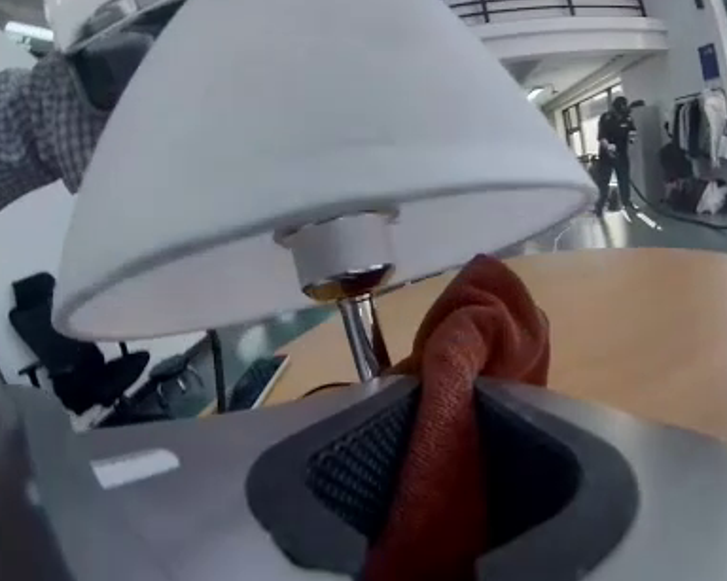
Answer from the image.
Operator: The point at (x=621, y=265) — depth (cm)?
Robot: about 39.3 cm
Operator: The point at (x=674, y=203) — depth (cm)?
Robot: about 205.6 cm
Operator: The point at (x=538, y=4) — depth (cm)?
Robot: about 203.6 cm
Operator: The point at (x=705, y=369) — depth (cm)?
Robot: about 15.2 cm
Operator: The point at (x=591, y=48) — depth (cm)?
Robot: about 189.0 cm
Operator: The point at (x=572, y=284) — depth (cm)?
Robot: about 40.9 cm
